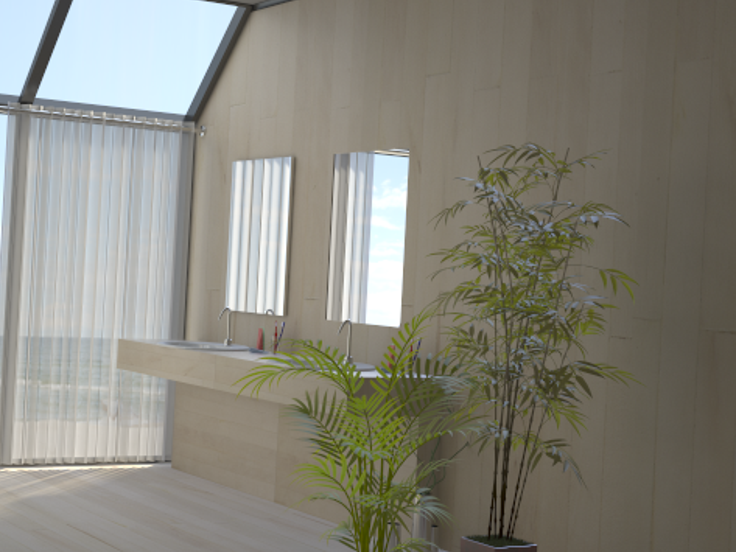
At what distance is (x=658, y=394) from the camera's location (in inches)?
209

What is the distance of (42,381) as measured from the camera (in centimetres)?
786

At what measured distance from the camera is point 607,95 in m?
5.58

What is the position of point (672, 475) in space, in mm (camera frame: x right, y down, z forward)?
(1117, 734, 5227)

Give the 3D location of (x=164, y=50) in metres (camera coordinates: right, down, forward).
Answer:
(-2.73, -3.03, 18.28)

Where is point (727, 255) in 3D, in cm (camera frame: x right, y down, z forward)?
(127, -7, 506)

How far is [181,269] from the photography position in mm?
8336

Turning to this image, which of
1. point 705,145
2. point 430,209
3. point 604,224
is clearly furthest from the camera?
point 430,209

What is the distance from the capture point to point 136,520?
6.50 m

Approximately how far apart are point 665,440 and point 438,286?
150 cm

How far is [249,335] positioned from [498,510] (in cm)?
229

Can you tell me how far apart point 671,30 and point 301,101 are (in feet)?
8.60

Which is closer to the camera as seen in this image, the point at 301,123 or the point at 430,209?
the point at 430,209

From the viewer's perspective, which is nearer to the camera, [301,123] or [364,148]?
[364,148]

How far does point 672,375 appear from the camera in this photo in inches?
207

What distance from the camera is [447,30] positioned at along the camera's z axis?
6.44 metres

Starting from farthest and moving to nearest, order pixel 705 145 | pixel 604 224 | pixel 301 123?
pixel 301 123 → pixel 604 224 → pixel 705 145

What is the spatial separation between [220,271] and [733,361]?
3803 millimetres

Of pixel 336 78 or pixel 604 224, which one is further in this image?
pixel 336 78

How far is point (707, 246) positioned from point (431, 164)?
5.57 feet

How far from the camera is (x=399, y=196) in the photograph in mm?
6706

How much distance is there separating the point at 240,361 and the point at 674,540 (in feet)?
8.03

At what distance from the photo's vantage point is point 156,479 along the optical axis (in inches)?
306
